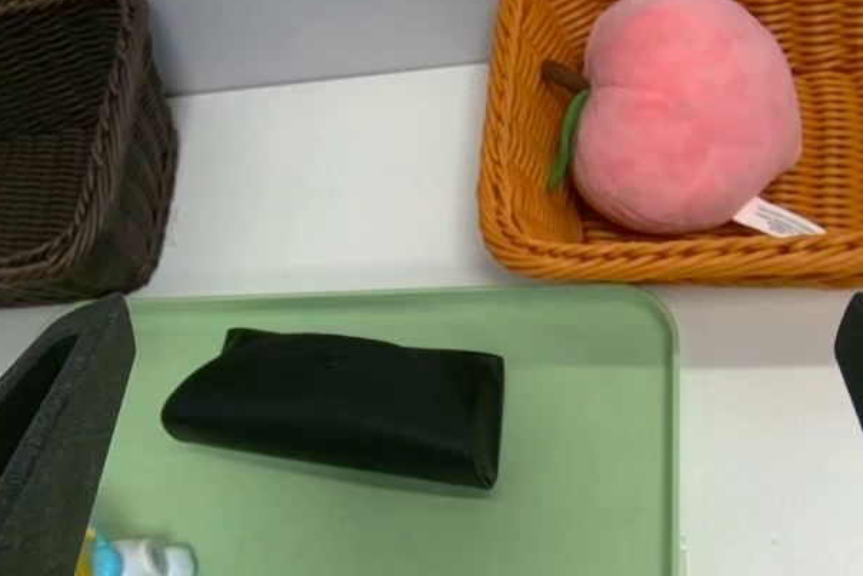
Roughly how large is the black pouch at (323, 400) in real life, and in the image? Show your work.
Real span ~ 16.9 cm
Endpoints: (182, 383), (500, 422)
Span in pixels = sqrt((500 - 182)**2 + (422 - 383)**2) = 320 px
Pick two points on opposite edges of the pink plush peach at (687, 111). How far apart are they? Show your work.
Real span ~ 10.3 cm
Endpoints: (587, 98), (801, 126)
Span in pixels = sqrt((801 - 587)**2 + (126 - 98)**2) = 216 px
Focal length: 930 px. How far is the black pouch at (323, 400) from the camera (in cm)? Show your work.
Depth = focal length * real span / span in pixels = 930 * 16.9 / 320 = 49.1 cm
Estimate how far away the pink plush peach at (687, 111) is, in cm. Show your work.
Depth = focal length * real span / span in pixels = 930 * 10.3 / 216 = 44.3 cm
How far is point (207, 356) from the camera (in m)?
0.54
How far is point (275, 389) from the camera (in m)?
0.47
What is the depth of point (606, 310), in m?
0.48
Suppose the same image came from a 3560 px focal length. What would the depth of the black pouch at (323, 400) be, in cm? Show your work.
Depth = focal length * real span / span in pixels = 3560 * 16.9 / 320 = 188.0 cm
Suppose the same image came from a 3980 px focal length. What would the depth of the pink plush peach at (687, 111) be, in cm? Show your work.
Depth = focal length * real span / span in pixels = 3980 * 10.3 / 216 = 189.8 cm
